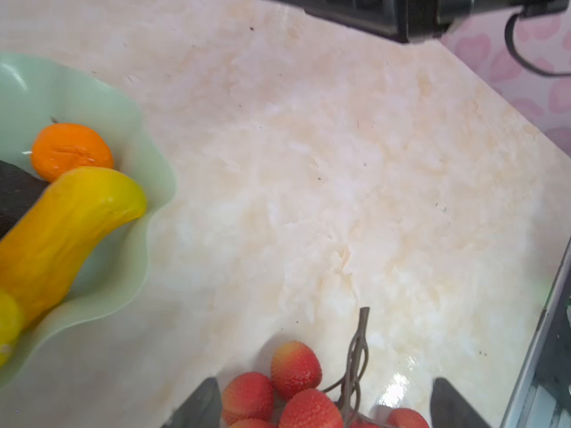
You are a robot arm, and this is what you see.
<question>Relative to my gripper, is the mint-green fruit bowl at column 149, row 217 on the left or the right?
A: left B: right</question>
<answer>A</answer>
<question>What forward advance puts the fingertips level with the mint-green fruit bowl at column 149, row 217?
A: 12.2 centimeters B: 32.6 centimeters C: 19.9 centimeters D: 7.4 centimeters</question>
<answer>A</answer>
